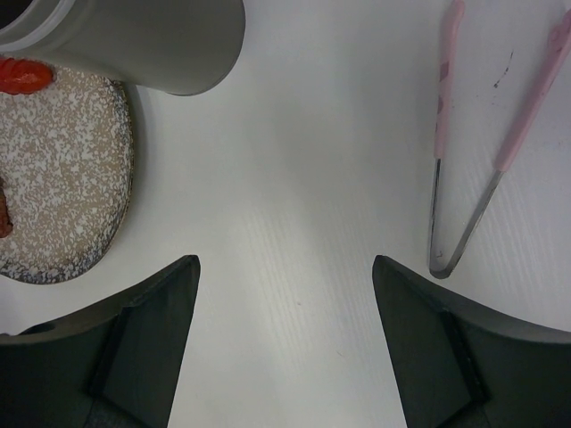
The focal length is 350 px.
How far from point (134, 341) is point (379, 135)? [inches] Digits only. Answer: 8.5
Judging by depth only, is point (289, 77) nearer to the viewer than point (269, 324)? Write 1 for yes and 0 for no. Answer: 1
If I'm looking through this camera, how far away is point (502, 217)? [inches] Digits only. Answer: 9.5
camera to point (498, 256) longer than camera to point (138, 301)? Write 1 for yes and 0 for no. Answer: 1
Depth estimate for point (379, 135), please. [inches] Digits only. Answer: 10.0
